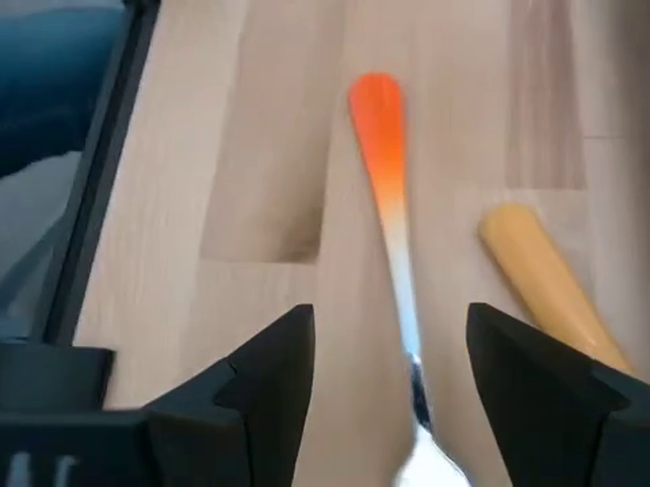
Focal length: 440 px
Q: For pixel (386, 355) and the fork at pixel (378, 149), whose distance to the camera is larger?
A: The fork at pixel (378, 149).
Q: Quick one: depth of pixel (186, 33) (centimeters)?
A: 21.0 centimeters.
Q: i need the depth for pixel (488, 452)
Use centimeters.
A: 13.0 centimeters.
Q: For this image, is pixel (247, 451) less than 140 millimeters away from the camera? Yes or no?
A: Yes.
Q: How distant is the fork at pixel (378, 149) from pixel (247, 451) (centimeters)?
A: 13.0 centimeters.
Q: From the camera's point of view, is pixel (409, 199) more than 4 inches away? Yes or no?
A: Yes.
